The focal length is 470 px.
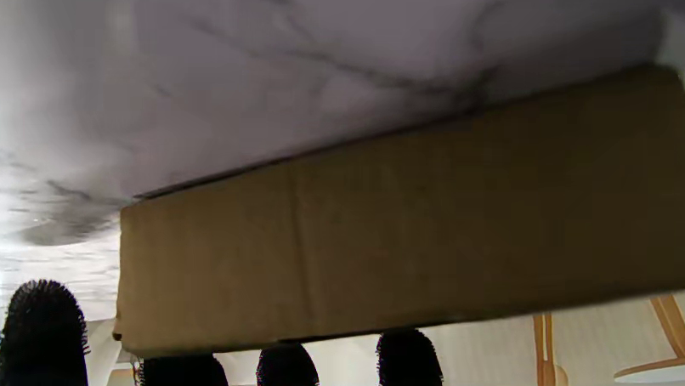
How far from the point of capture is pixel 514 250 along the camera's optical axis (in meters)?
0.07

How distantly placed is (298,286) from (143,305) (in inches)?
1.43

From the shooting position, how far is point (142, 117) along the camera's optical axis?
6.5cm

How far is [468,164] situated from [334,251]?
0.086 feet

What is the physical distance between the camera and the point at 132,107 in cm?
6.2

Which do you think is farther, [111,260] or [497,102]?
[111,260]

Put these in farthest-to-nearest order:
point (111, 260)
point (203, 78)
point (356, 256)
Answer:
point (111, 260), point (356, 256), point (203, 78)

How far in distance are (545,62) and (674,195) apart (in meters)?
0.03

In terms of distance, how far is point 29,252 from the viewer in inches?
5.57

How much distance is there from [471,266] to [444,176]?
15mm

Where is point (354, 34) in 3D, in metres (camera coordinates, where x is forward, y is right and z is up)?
(0.053, 0.001, 0.018)

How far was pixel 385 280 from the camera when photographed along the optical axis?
0.251 ft

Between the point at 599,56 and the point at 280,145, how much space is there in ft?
0.16

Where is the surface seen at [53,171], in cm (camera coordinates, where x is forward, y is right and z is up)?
(8.0, -5.2, 0.4)

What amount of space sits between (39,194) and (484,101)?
0.284 feet

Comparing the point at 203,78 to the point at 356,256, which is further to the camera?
the point at 356,256

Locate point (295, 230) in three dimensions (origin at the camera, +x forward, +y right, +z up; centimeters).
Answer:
(8.4, -0.9, -0.7)

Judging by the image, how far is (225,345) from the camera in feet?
0.28

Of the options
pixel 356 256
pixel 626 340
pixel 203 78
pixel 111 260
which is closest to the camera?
pixel 203 78

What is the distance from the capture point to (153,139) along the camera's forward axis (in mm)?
73

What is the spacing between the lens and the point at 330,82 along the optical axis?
6.3 cm

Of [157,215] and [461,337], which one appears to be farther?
[461,337]

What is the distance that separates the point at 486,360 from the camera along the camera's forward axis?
61.1cm
